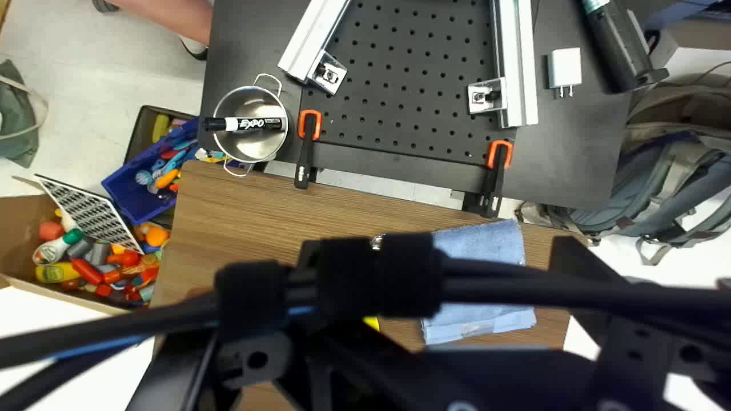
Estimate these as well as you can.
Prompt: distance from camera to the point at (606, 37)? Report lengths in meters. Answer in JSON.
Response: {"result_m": 0.577}

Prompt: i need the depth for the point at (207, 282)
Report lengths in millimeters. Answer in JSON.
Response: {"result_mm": 648}

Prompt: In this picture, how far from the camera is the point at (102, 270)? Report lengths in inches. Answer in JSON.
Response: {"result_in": 49.7}

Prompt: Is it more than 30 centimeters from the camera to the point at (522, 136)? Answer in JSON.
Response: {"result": true}

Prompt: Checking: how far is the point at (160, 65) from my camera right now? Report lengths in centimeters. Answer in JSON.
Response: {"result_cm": 144.5}

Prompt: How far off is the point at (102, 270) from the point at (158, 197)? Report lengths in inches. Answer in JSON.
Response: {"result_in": 12.5}

